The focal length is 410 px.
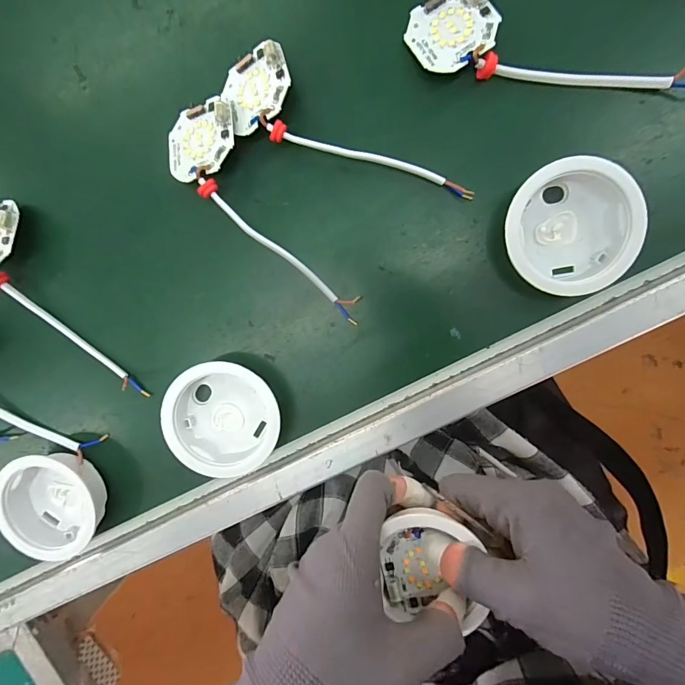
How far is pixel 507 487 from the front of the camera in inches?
8.55

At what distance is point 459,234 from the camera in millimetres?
251

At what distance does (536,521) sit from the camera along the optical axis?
20.5 cm

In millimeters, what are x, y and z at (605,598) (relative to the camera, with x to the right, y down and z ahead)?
(118, 114, 183)

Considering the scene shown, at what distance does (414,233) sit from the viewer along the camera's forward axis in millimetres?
252

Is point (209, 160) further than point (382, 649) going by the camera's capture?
Yes

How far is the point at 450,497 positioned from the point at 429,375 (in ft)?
0.246

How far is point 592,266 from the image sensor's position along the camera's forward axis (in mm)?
244

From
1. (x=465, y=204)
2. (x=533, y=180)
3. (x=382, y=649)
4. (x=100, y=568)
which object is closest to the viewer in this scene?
(x=382, y=649)

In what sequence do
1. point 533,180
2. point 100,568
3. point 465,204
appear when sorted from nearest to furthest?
point 533,180
point 465,204
point 100,568

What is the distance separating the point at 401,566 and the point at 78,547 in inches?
8.34

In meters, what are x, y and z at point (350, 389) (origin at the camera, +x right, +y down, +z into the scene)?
(0.005, 0.031, 0.268)

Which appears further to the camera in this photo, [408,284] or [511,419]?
[511,419]

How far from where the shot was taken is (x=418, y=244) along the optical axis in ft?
0.831

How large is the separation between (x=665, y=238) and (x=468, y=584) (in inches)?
9.00

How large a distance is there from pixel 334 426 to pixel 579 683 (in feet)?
0.647

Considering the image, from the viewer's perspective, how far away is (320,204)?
0.258m

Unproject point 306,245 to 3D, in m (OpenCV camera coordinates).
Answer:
(-0.023, -0.062, 0.261)

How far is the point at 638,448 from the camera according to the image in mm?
1028

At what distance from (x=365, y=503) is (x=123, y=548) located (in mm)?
186

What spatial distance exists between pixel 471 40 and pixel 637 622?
0.302 meters

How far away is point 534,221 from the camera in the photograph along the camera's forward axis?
0.793ft

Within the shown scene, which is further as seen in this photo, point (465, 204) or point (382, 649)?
point (465, 204)
